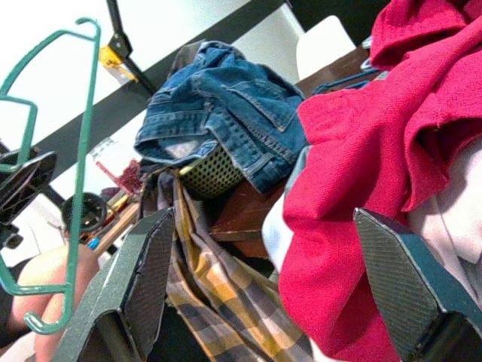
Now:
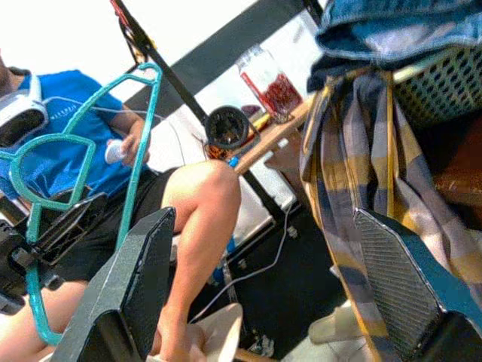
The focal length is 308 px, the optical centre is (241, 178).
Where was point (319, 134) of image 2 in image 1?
[141, 212]
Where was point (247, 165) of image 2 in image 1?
[107, 243]
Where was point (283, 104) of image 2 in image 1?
[138, 185]
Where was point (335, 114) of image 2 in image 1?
[153, 197]
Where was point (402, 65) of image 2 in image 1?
[185, 164]
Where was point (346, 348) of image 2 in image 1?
out of view
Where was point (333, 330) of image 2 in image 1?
out of view
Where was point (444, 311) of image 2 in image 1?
on the gripper
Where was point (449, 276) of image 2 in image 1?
on the gripper
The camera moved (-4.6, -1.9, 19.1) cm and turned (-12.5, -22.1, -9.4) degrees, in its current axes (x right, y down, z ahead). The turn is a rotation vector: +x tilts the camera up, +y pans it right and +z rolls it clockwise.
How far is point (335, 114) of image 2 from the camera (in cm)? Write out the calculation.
Match in image 1: (153, 197)
Lens distortion: small
Corrected for the turn = (153, 197) rotated by (12.5, 22.1, 9.4) degrees = (277, 125)
Shift in x = 277 - 335 = -58 px
Pixels from centre = 277 - 241 = 36 px
Depth = (focal length * move right - pixels from centre * move ahead) / shift = (308 * (-4.6) - 36 * 19.1) / (-58) = (-1416.8 - 687.6) / (-58) = -2104.4 / (-58) = 36.3 cm
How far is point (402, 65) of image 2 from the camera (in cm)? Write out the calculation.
Match in image 1: (185, 164)
Lens distortion: small
Corrected for the turn = (185, 164) rotated by (12.5, 22.1, 9.4) degrees = (314, 95)
Shift in x = 314 - 402 = -88 px
Pixels from centre = 314 - 241 = 73 px
Depth = (focal length * move right - pixels from centre * move ahead) / shift = (308 * (-4.6) - 73 * 19.1) / (-88) = (-1416.8 - 1394.3) / (-88) = -2811.1 / (-88) = 31.9 cm
